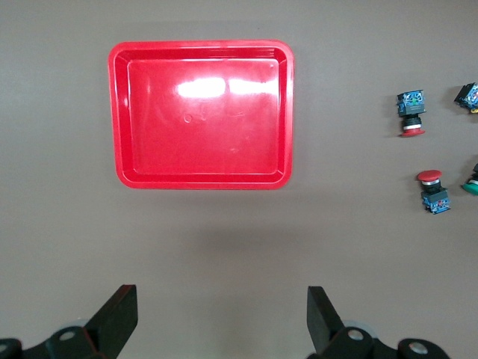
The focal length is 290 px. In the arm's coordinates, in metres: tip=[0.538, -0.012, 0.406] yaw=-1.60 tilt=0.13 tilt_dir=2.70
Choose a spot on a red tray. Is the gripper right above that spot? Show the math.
Red tray: pixel (202, 108)
Going straight down, the gripper lands at: (246, 171)
Error right in the image ≈ -0.082 m
Error up in the image ≈ 0.122 m
Image right, in the arm's axes = (cos(yaw), sin(yaw)) = (cos(-1.60), sin(-1.60)) = (-0.029, -1.000)
Image up, in the arm's axes = (-sin(yaw), cos(yaw)) = (1.000, -0.029)
Move = error right × image right + error up × image up = -0.082 × (-0.029, -1.000) + 0.122 × (1.000, -0.029) = (0.124, 0.078) m
New position = tip + move = (0.538, -0.012) + (0.124, 0.078) = (0.662, 0.066) m
Distance to move = √(0.124² + 0.078²) = 0.146 m
Lined up (within 0.02 m)? 0.146 ≥ 0.02, so no
